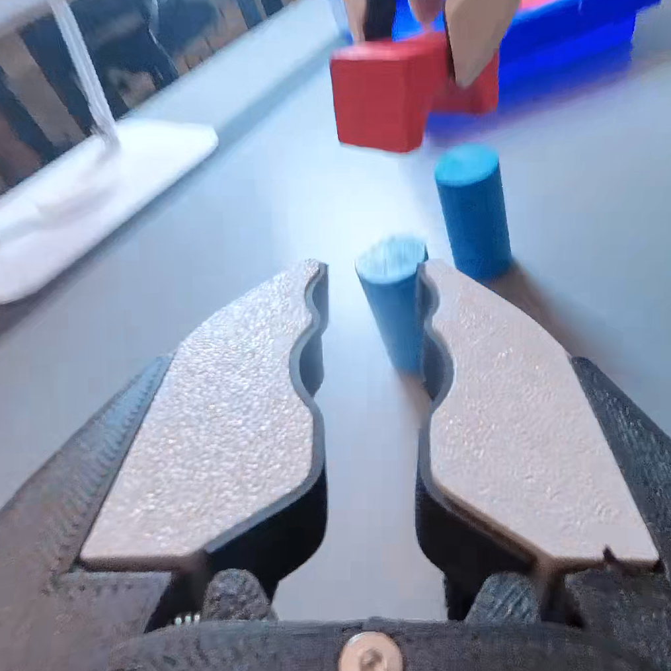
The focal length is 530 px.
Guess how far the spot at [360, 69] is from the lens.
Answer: 16.1 cm
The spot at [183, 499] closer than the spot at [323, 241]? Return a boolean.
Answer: true
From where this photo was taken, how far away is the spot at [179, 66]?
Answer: 223.9 cm
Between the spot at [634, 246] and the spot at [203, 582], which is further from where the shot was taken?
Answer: the spot at [634, 246]
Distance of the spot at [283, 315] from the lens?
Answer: 10.6 cm
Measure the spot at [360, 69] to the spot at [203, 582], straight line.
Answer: 14.9 cm
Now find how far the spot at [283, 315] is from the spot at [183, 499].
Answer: 4.3 cm
